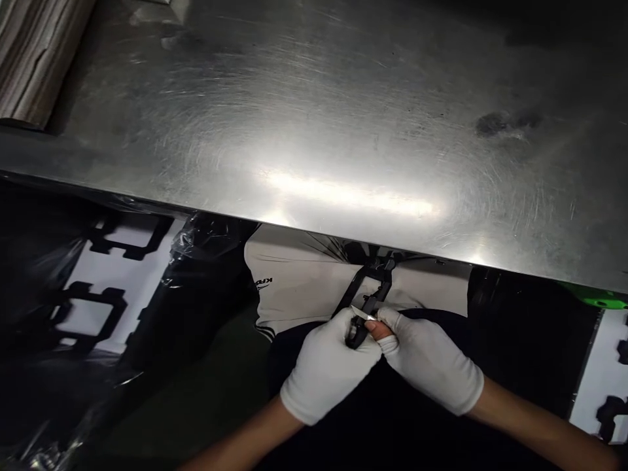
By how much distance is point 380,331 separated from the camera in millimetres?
241

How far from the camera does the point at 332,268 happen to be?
0.39 m

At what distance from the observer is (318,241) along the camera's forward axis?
41.0 cm

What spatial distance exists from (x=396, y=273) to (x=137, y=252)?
2.080 feet

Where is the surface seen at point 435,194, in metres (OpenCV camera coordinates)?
(0.136, -0.063, 0.216)

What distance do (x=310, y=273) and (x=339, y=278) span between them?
0.05 meters

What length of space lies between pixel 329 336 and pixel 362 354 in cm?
4.4

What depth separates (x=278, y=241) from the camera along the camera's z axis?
1.341 ft

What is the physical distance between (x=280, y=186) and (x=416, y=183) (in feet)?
0.48

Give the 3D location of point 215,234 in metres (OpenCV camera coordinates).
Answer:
(-0.149, -0.002, 0.399)

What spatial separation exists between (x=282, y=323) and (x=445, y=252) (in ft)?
1.03

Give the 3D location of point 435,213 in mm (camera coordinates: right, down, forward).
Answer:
(136, -33, 215)

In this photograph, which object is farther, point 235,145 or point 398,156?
point 235,145

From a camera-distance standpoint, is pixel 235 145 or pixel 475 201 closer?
pixel 475 201

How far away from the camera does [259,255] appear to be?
0.41 m

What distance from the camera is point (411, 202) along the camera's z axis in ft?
0.72

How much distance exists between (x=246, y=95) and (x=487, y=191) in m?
0.30

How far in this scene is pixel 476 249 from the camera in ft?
0.69

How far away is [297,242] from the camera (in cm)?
40.3

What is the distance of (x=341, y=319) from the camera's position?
265mm
